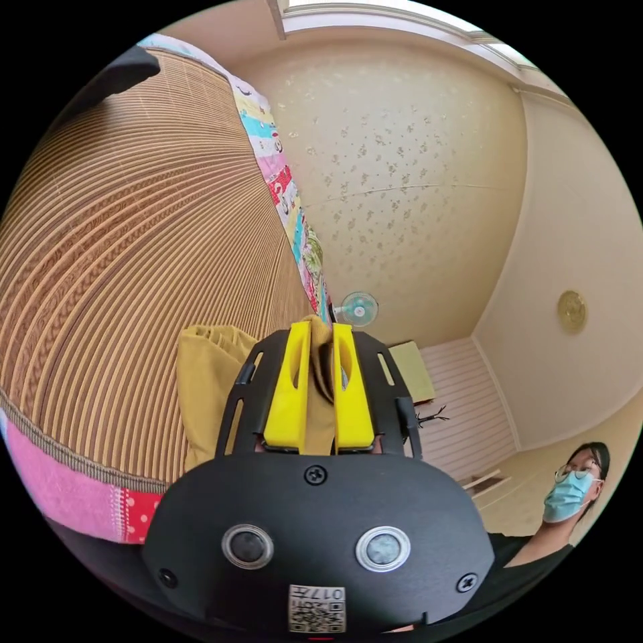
Question: What's the distance to the spot at (358,269) from the camera position? Reply in plain English.
Answer: It's roughly 218 centimeters from the lens.

Question: What's the distance to the spot at (436,309) from the camera position? Reply in plain English.
Answer: It's roughly 277 centimeters from the lens.

Question: What's the distance to the spot at (436,356) from the camera position? Reply in plain English.
Answer: It's roughly 340 centimeters from the lens.

Question: What's the distance to the spot at (460,199) from the camera position? Reply in plain English.
Answer: It's roughly 146 centimeters from the lens.

Question: What's the distance to the spot at (449,381) from the camera position? Reply in plain English.
Answer: It's roughly 304 centimeters from the lens.

Question: What's the distance to the spot at (159,287) from the camera position? Reply in plain English.
Answer: It's roughly 21 centimeters from the lens.

Question: Depth estimate for the spot at (363,175), please. Reply in plain English.
Answer: Looks like 137 centimeters.

Question: dist the spot at (436,309) to the spot at (358,269)? Reply in plain English.
Answer: Straight line: 158 centimeters.

